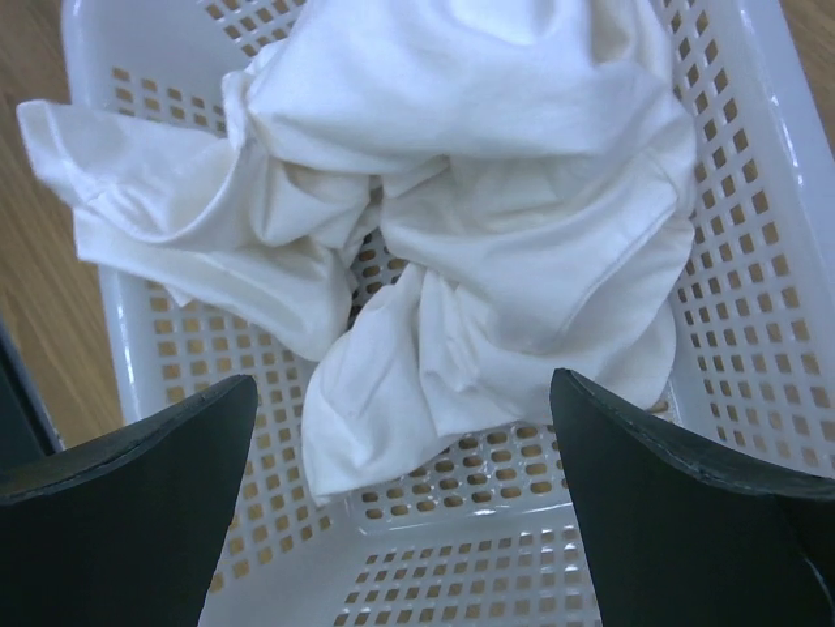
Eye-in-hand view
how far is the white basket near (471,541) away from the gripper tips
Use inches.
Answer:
6.4 inches
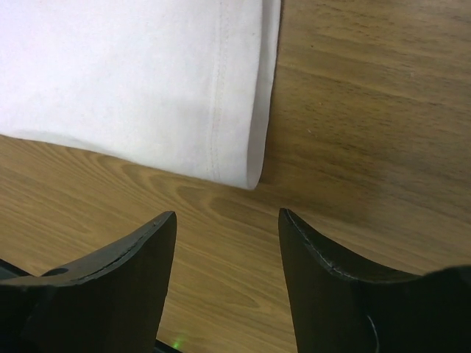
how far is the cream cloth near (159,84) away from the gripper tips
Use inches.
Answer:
3.0 inches
